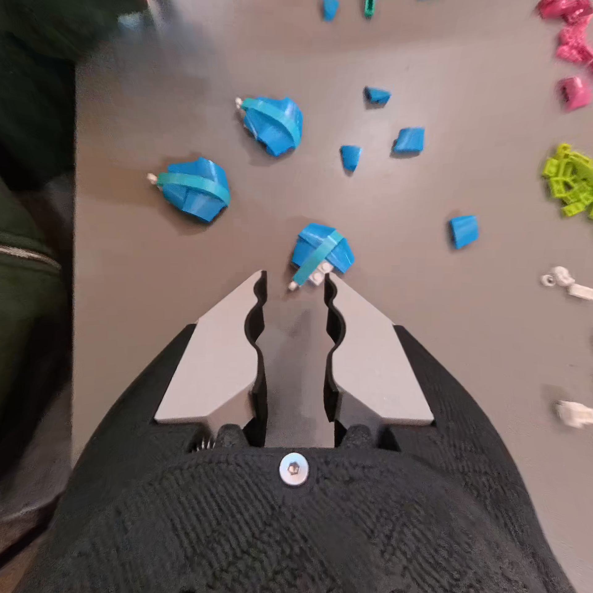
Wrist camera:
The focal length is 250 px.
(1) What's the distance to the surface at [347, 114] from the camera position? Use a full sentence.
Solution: Measured from the camera, the surface at [347, 114] is 0.198 meters away.
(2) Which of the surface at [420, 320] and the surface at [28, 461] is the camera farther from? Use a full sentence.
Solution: Of the surface at [420, 320] and the surface at [28, 461], the one with the larger depth is the surface at [28, 461].
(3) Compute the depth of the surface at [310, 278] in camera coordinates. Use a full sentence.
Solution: The surface at [310, 278] has a depth from the camera of 0.171 meters.
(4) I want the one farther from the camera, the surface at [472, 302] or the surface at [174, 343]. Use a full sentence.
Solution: Between the surface at [472, 302] and the surface at [174, 343], the object deeper in the scene is the surface at [472, 302].
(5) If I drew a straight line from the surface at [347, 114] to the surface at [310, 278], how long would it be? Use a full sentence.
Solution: In the real scene, the surface at [347, 114] and the surface at [310, 278] are separated by 0.139 meters, point to point.
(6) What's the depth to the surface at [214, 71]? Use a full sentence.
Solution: In this image, the depth of the surface at [214, 71] is roughly 0.194 meters.
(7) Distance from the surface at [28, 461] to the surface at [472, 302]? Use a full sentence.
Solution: The surface at [28, 461] lies at a distance from the surface at [472, 302] of about 0.414 meters.
